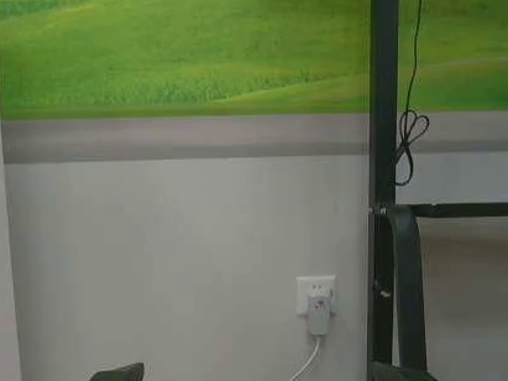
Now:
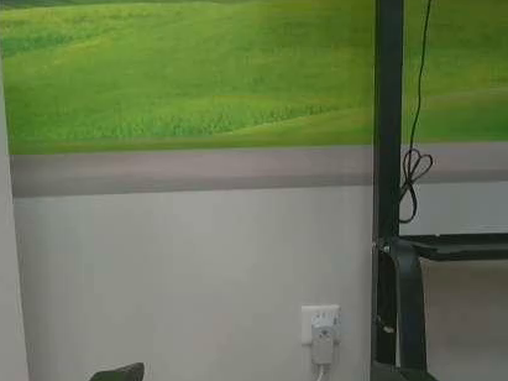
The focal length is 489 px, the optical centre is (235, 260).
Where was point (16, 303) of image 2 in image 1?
[6, 261]
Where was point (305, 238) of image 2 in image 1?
[301, 207]
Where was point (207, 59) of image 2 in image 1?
[201, 25]
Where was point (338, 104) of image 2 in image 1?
[333, 72]
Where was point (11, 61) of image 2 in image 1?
[4, 24]
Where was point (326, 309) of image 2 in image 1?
[322, 280]
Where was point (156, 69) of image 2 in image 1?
[150, 35]
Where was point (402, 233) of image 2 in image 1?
[398, 198]
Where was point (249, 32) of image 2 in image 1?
out of view
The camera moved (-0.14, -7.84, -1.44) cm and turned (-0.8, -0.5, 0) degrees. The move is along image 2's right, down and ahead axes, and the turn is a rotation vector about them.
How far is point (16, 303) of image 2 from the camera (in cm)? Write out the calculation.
Same point in image 1: (6, 261)
Lens distortion: small
With the camera's turn undone = (6, 261) rotated by (0.8, 0.5, 0) degrees = (11, 254)
Parallax in y = 254 − 303 = -49 px
Pixels from centre = 254 − 260 = -6 px
Depth = (focal length × move down − pixels from centre × move ahead) ÷ parallax = (489 × (-7.84) − (-6) × (-1.44)) ÷ (-49) = (-3833.76 − 8.64) ÷ (-49) = -3842.4 ÷ (-49) = 78.4 cm
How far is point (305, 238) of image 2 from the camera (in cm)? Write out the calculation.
Same point in image 1: (301, 207)
Lens distortion: small
With the camera's turn undone = (301, 207) rotated by (0.8, 0.5, 0) degrees = (305, 200)
Parallax in y = 200 − 238 = -38 px
Pixels from centre = 200 − 260 = -60 px
Depth = (focal length × move down − pixels from centre × move ahead) ÷ parallax = (489 × (-7.84) − (-60) × (-1.44)) ÷ (-38) = (-3833.76 − 86.4) ÷ (-38) = -3920.16 ÷ (-38) = 103.2 cm
